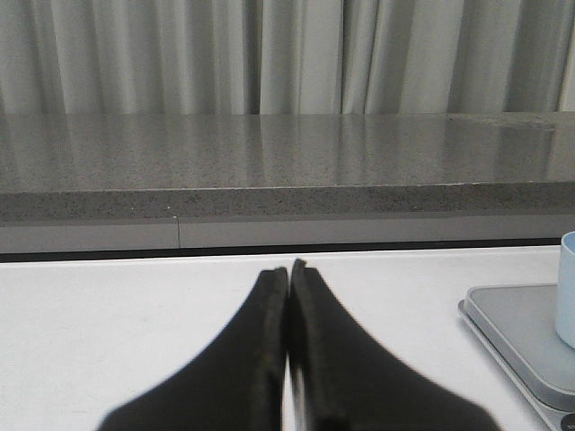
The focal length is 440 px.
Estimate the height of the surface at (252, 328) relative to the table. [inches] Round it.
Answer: 9
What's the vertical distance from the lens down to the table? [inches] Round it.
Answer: 11
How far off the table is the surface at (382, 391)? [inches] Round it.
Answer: 9
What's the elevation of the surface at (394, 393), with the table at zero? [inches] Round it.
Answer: 9
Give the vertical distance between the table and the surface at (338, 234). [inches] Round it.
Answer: 1
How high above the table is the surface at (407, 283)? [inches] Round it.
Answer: 0
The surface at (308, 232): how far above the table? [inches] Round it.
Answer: 1
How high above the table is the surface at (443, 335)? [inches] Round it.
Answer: 0
